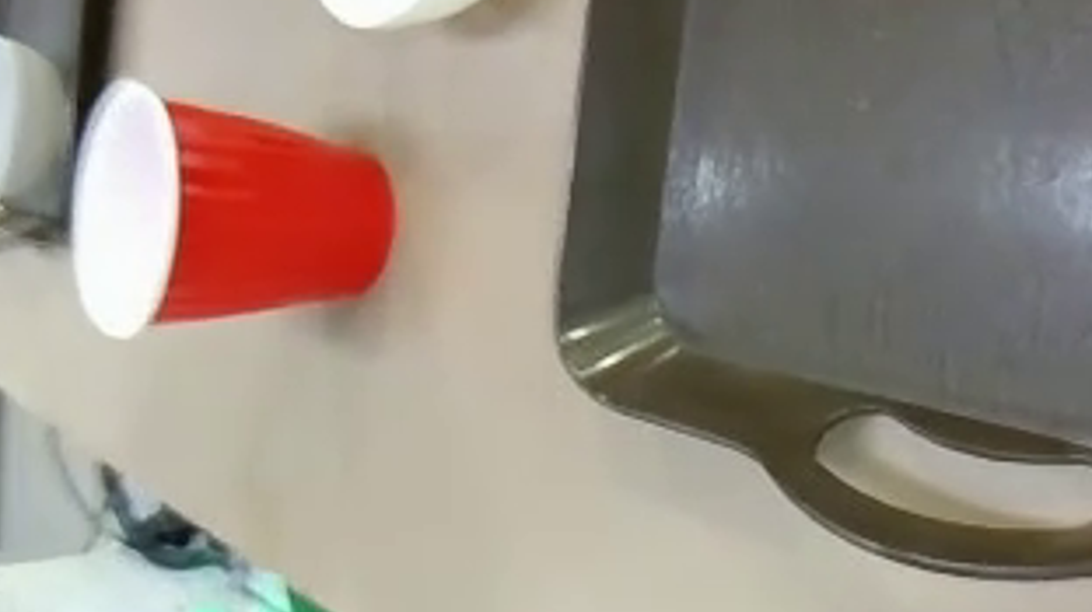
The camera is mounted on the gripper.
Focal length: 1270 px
Let me check the distance from the tray at pixel <1090, 85> to the red cup at pixel <211, 211>. Answer in a sentence.
Answer:
It's about 30.0 cm.
check: width of the red cup at pixel <211, 211> < 16 cm? Answer yes or no.
Answer:
yes
Between the red cup at pixel <211, 211> and the tray at pixel <1090, 85>, what's closest to the camera? Tell me briefly.
Answer:
Looks like the tray.
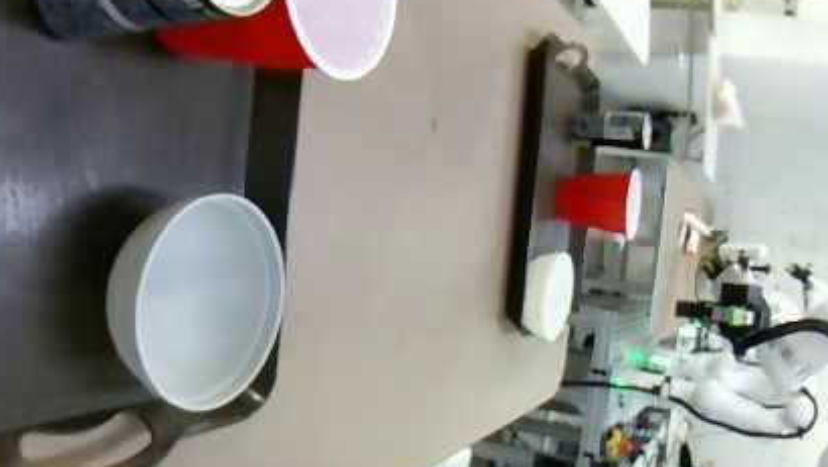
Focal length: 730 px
Let me check the distance from the white bowl at pixel <196, 275> to the tray at pixel <9, 152>. Answer in a sentence.
Answer:
It's about 13.5 cm.
Between the white bowl at pixel <196, 275> and the red cup at pixel <600, 203>, what's closest to the camera? Tell me briefly.
Answer:
Looks like the white bowl.
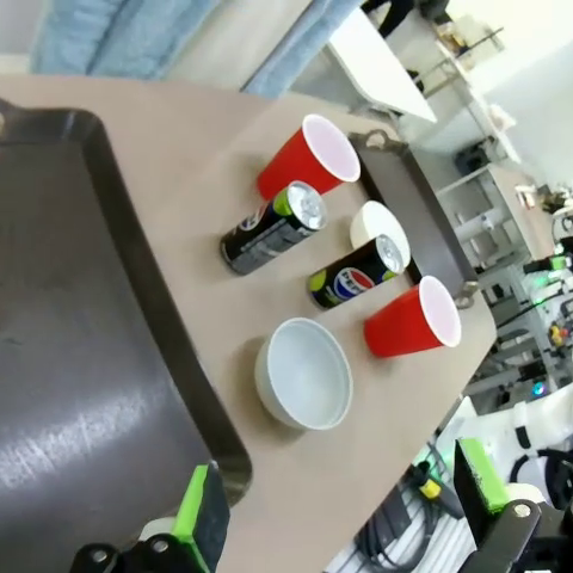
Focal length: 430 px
Let me check the distance from the white bowl at pixel <302, 367> to the can at pixel <294, 215>. Answer in a sentence.
Answer:
It's about 16.5 cm.
Between the tray at pixel <76, 390> and the red cup at pixel <318, 158>, what's closest to the camera? Tell me briefly.
Answer:
Looks like the tray.
